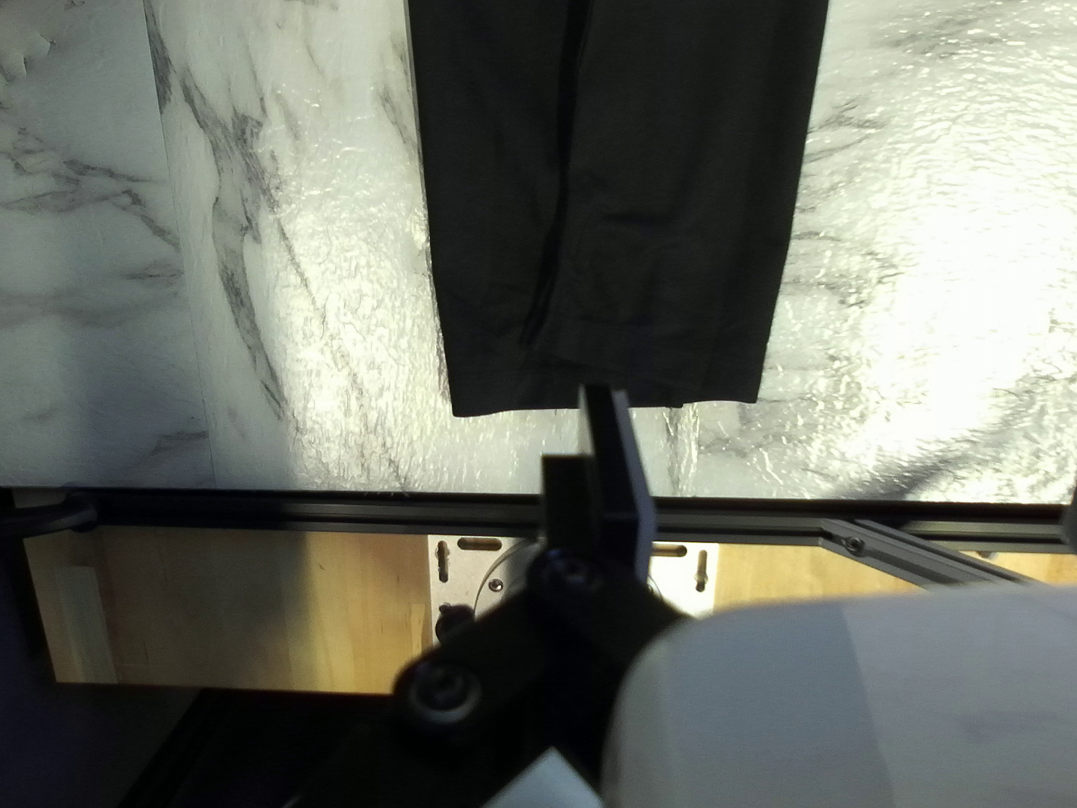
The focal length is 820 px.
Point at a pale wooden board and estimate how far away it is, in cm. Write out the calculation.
Position in the image: (262, 610)
Edges: (40, 603), (427, 615)
Size in pixels = sqrt((427 - 40)^2 + (615 - 603)^2) = 387 px
True size ≈ 28.0 cm
Distance from the camera = focal length * true size / size in pixels = 820 * 28.0 / 387 = 59.3 cm
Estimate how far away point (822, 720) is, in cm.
7.1
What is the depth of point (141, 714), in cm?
78.6
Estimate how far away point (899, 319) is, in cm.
46.3
